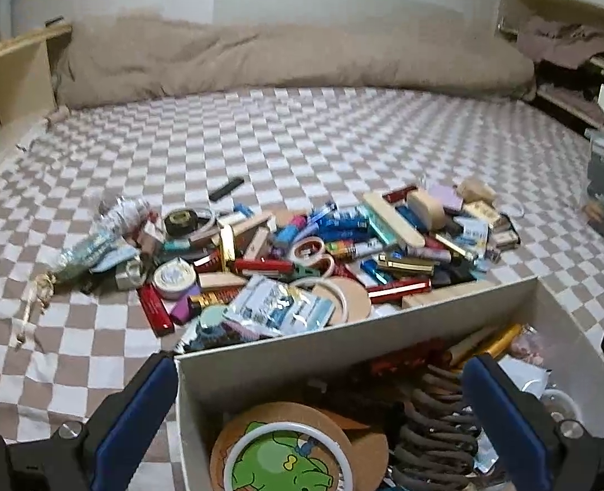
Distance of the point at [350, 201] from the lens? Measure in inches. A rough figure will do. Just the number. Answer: 22
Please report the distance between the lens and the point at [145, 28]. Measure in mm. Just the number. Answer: 896
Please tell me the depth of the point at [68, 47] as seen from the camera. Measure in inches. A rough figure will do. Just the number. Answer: 32
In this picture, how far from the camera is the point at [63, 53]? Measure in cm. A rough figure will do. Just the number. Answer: 82
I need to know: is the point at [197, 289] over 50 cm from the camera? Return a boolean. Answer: False
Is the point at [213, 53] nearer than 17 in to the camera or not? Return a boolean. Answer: False
